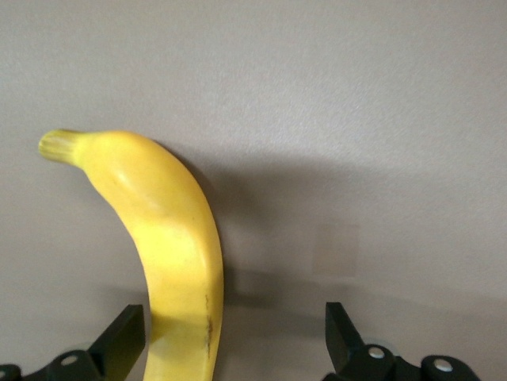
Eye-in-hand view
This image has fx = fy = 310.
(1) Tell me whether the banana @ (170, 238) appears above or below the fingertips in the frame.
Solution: In the frame, the banana @ (170, 238) is above the fingertips.
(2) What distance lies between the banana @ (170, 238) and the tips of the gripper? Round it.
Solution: Something like 6 centimeters.
